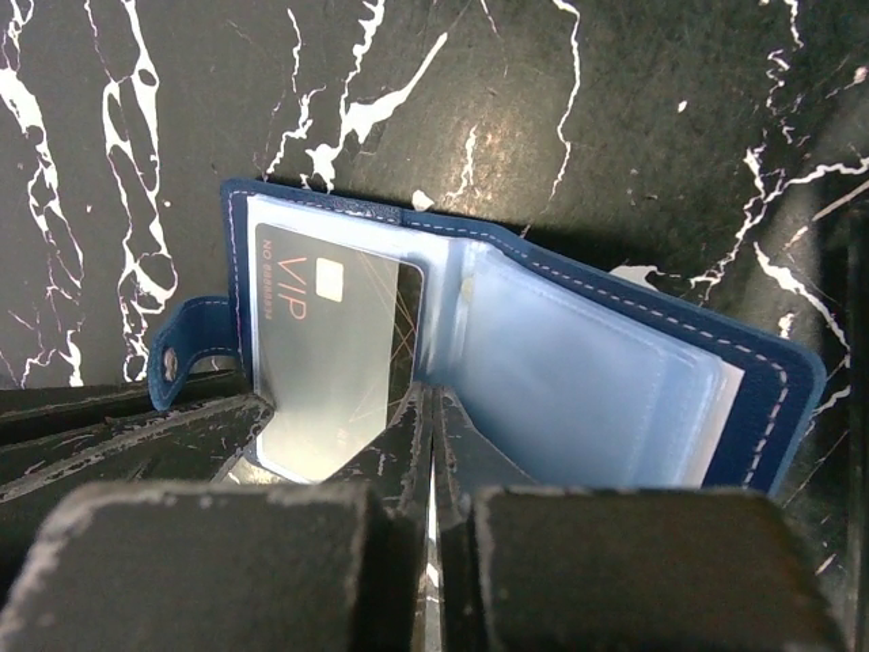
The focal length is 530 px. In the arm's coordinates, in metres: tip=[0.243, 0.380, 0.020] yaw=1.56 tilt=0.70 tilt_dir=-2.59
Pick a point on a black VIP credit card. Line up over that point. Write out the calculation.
Black VIP credit card: at (336, 311)
Going straight down, the gripper lands at: (444, 391)
Offset right in the image ≈ -0.026 m
Offset up in the image ≈ 0.025 m
Image right, in the arm's axes = (cos(yaw), sin(yaw)) = (cos(1.56), sin(1.56)) = (0.011, 1.000)
Image up, in the arm's axes = (-sin(yaw), cos(yaw)) = (-1.000, 0.011)
Move = offset right × image right + offset up × image up = -0.026 × (0.011, 1.000) + 0.025 × (-1.000, 0.011) = (-0.025, -0.026) m
Goal = tip + move = (0.243, 0.380) + (-0.025, -0.026) = (0.218, 0.354) m
Length of the move = √((-0.025)² + (-0.026)²) = 0.036 m
Lined up before the move (within 0.02 m)? 0.036 ≥ 0.02, so no
